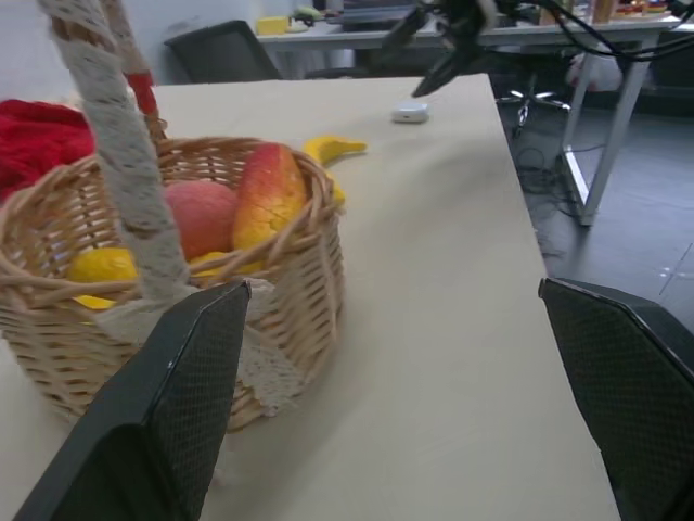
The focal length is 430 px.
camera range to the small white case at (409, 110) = 603 millimeters
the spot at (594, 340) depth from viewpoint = 80 millimeters
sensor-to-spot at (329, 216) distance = 221 millimeters
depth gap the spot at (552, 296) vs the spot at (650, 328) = 29 millimeters
